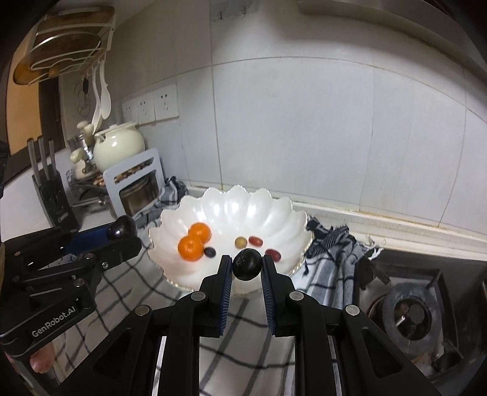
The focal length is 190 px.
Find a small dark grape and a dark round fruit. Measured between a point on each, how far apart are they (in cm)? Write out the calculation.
Small dark grape: at (209, 252), depth ≈ 32.8 cm
Dark round fruit: at (247, 263), depth ≈ 11.4 cm
Offset across the image ≈ 8.0 cm
Depth offset = 32.8 − 11.4 = 21.4 cm
Straight-line distance = √(offset across the image² + depth offset²) = √(8.0² + 21.4²) = 22.8 cm
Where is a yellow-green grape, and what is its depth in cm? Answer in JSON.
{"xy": [240, 242], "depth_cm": 34.5}
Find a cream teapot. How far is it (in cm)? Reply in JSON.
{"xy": [119, 146], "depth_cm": 37.4}
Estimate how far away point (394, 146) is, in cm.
27.0
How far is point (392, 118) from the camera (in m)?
0.244
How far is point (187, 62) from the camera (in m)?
0.329
